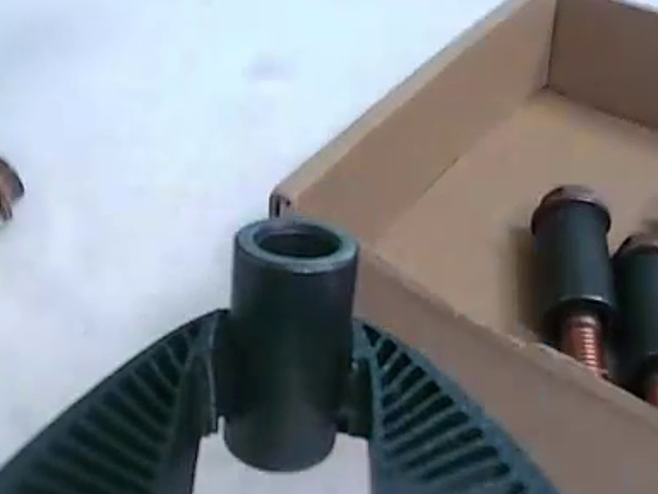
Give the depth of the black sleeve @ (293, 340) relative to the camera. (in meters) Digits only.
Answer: 0.117
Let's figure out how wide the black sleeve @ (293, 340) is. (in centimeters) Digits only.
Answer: 2.1
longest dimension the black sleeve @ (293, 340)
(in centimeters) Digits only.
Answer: 4.1
